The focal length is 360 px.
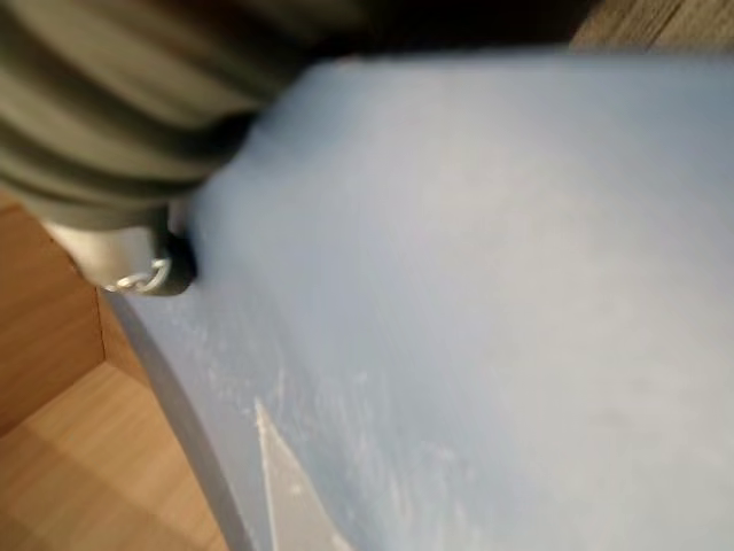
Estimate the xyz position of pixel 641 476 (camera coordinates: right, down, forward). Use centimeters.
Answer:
(3.8, 2.4, 4.6)

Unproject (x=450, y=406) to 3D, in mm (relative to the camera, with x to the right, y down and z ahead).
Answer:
(17, 19, 60)

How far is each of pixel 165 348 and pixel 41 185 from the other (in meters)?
0.092

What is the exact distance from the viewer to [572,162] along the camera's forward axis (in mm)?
40

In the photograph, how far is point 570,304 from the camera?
1.74 inches

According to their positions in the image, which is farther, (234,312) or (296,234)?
(234,312)

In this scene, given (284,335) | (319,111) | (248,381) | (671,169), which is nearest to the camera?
(671,169)

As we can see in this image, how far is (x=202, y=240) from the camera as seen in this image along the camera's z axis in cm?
9.1

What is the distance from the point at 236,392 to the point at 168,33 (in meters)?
0.099

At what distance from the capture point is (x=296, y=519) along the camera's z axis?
0.125 m

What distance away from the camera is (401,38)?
5.3 cm

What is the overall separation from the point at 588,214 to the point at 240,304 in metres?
0.078

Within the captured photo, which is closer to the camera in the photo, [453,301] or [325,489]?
[453,301]

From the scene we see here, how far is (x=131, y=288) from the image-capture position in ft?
0.299

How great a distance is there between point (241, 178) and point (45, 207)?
0.034 metres

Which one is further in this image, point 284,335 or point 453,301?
point 284,335

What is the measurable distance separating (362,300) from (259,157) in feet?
0.109

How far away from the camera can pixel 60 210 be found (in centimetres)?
6.4

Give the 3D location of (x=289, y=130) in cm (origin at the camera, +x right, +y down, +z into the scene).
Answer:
(-1.0, -2.8, 6.2)

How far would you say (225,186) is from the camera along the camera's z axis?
77mm

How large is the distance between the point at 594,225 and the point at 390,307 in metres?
0.031

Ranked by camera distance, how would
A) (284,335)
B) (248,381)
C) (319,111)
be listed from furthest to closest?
(248,381) → (284,335) → (319,111)

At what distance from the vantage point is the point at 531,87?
3.9 cm
